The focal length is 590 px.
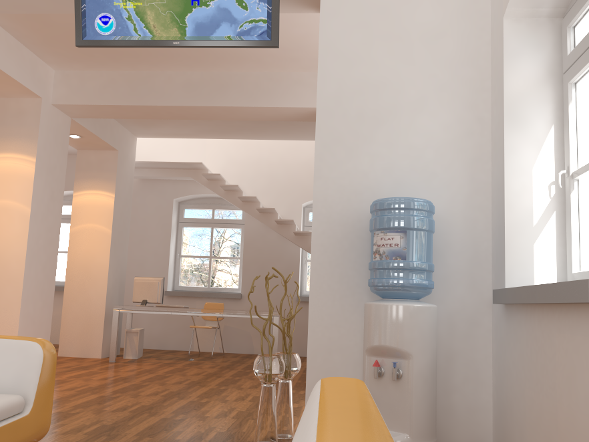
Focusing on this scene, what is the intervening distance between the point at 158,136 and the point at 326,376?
6.58m

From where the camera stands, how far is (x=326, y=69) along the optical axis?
3924 millimetres

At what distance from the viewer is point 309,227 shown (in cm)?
1058

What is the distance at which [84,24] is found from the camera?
4.01 m

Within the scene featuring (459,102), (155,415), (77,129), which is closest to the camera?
(459,102)

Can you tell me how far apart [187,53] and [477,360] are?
4243 millimetres

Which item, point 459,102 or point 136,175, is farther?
point 136,175

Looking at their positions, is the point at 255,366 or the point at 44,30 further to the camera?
the point at 44,30

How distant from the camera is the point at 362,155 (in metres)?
3.82

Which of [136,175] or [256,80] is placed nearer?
[256,80]

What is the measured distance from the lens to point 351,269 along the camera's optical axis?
372 cm

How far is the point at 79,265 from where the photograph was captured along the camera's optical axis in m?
8.50

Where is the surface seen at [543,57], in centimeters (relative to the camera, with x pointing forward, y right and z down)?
(350, 147, -96)

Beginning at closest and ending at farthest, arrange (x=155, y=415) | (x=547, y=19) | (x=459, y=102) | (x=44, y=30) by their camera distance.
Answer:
1. (x=547, y=19)
2. (x=459, y=102)
3. (x=155, y=415)
4. (x=44, y=30)

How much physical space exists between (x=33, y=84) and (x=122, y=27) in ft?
9.30

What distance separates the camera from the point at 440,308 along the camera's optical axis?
365 centimetres

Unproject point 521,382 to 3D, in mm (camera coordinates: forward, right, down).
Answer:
(2974, 1141, 811)

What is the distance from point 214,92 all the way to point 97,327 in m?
3.93

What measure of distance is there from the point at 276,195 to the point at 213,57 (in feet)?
14.4

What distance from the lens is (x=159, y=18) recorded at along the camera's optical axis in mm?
3961

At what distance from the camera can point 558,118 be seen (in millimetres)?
3445

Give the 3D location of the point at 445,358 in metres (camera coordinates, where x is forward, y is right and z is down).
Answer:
(3.60, 0.92, 0.83)

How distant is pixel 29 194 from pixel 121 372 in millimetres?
2255
